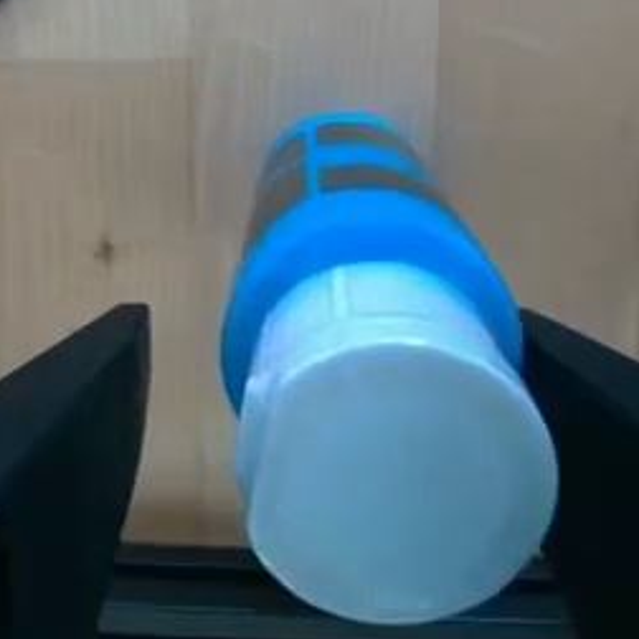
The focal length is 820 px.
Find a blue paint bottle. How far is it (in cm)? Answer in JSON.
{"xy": [368, 379], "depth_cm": 6.5}
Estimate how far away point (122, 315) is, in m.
0.101
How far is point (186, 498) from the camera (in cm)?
18.1
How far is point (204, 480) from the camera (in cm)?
18.0
